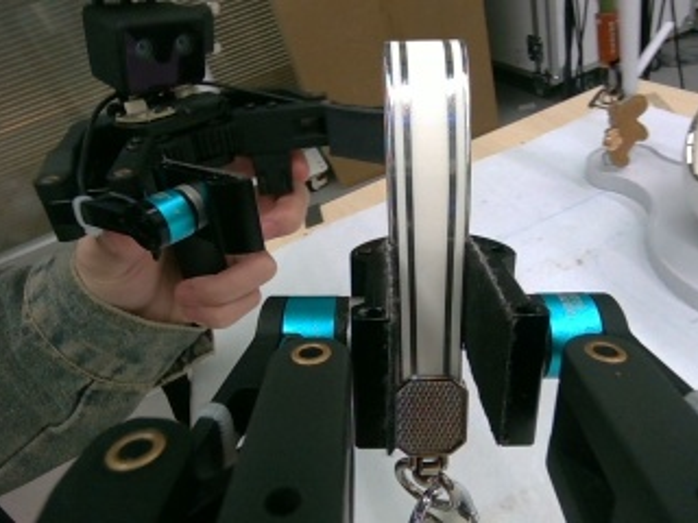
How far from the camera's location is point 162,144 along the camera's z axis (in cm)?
19.1

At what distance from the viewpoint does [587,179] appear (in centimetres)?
40.6

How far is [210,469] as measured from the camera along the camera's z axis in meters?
0.061

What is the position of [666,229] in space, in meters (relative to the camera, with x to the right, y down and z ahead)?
(0.218, -0.022, 0.310)

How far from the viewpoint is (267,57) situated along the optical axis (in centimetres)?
214.0

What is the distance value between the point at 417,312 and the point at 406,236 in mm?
15

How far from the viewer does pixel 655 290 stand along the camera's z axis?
291 millimetres

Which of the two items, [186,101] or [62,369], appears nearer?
[186,101]

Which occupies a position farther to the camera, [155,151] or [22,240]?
[22,240]

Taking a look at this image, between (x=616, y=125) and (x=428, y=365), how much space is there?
351 millimetres

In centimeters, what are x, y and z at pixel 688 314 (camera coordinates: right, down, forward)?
(20.3, 3.2, 26.9)

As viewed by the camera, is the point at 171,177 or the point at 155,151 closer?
the point at 171,177

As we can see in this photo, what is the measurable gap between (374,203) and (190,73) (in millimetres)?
324

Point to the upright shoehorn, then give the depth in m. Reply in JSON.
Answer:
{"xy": [424, 234], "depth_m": 0.089}

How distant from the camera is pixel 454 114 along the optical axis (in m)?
0.083

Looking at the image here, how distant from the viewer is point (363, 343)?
76 millimetres

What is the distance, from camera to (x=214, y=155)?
0.219 meters
